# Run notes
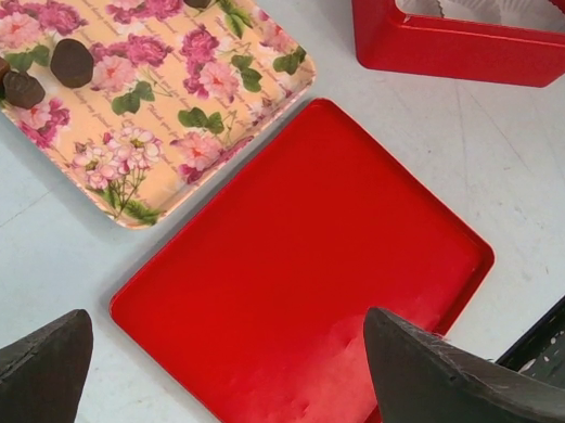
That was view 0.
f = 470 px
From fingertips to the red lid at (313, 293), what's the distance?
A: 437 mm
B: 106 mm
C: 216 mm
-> C
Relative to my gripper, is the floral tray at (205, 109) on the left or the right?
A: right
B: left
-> B
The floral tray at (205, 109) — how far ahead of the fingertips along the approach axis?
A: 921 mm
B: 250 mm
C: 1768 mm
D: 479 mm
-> B
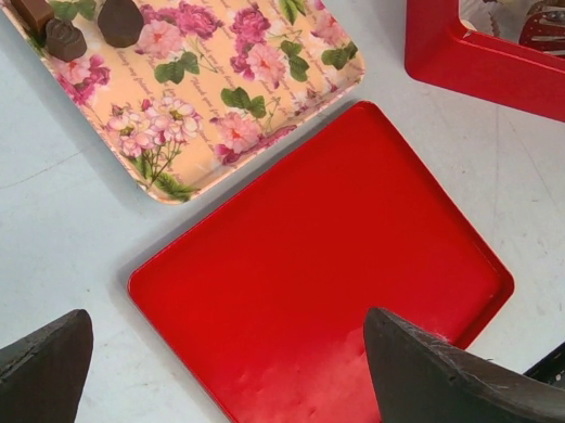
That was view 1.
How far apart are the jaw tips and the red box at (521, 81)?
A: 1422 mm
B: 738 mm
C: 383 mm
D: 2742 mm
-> C
